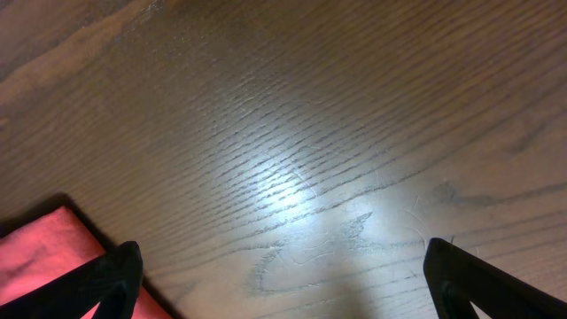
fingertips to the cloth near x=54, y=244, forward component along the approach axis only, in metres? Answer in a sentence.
The along-axis distance from the fingertips to the cloth near x=54, y=244 works out to 0.102 m.
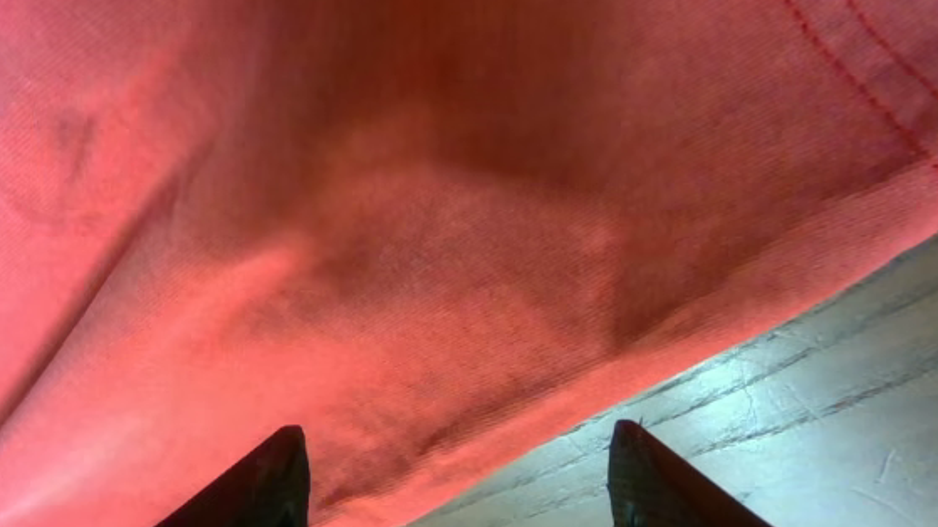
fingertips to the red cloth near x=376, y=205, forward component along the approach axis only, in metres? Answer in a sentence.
The along-axis distance from the fingertips to the red cloth near x=376, y=205 works out to 0.044 m.
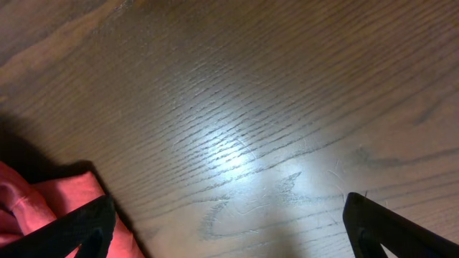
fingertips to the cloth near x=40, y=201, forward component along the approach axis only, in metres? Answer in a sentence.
The along-axis distance from the fingertips to the cloth near x=40, y=201 works out to 0.082 m.
